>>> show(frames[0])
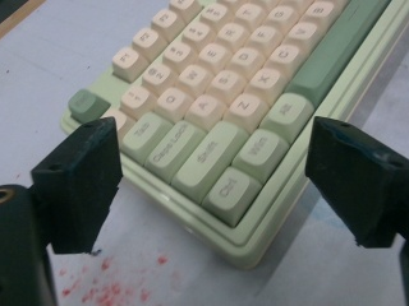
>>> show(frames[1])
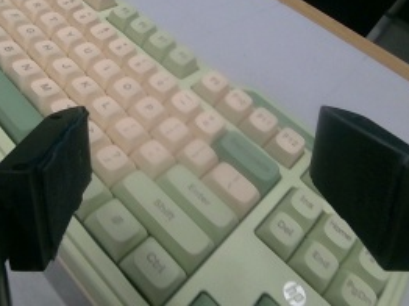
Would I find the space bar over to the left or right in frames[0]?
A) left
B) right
B
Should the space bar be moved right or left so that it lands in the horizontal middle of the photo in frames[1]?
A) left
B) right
B
